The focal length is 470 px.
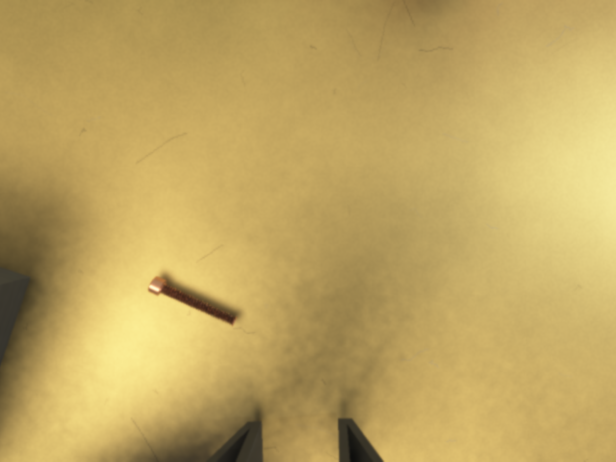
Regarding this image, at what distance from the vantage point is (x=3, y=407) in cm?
13.4

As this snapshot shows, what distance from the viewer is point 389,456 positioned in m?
0.134

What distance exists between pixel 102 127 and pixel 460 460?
13.6cm

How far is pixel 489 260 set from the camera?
0.429ft

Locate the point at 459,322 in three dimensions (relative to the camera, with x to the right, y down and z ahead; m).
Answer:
(0.043, 0.026, 0.132)

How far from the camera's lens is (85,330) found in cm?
13.3

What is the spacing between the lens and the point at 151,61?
0.424 feet

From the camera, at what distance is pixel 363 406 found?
0.133 metres

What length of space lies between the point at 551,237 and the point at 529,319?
0.024 m

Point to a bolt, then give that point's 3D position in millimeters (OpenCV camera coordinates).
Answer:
(189, 300), at (-31, 19, 129)

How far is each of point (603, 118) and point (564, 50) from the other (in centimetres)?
2.2

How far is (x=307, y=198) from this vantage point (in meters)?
0.131

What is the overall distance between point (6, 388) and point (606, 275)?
0.170 m

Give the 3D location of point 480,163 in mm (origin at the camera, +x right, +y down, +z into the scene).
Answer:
(49, -19, 129)

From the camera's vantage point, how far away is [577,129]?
5.06 inches
